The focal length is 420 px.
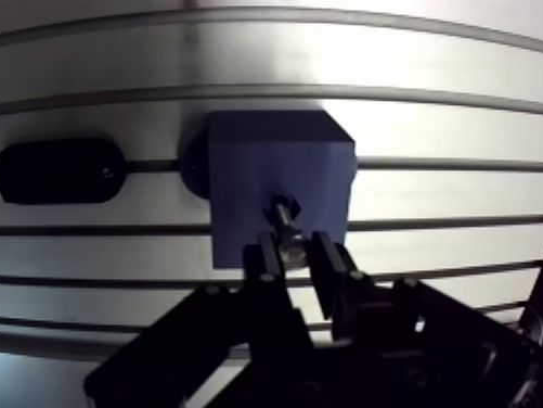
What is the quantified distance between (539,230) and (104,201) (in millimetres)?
375

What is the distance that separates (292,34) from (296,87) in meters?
0.036

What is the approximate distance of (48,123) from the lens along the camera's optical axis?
0.830 feet

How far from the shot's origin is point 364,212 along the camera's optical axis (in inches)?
12.02

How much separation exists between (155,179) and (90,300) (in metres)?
0.128

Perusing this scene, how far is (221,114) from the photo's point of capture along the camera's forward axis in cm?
25.2

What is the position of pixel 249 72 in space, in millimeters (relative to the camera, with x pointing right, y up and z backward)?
(-12, 83, -253)

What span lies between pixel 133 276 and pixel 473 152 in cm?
28.2

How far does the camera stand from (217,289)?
12.9 centimetres

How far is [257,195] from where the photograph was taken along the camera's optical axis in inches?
8.50

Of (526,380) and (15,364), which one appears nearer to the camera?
(526,380)

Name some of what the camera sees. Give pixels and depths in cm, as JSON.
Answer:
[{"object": "blue block", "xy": [279, 163], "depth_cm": 20.9}, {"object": "bolt", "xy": [289, 230], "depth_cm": 18.7}]

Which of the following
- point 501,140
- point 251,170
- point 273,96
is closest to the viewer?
point 251,170

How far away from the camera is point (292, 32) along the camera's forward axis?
244 millimetres

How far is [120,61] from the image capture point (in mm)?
241

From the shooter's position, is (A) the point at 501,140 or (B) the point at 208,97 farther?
(A) the point at 501,140

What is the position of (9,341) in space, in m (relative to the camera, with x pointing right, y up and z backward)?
(-0.253, -0.136, -0.331)

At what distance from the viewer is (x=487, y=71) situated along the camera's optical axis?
0.265 metres
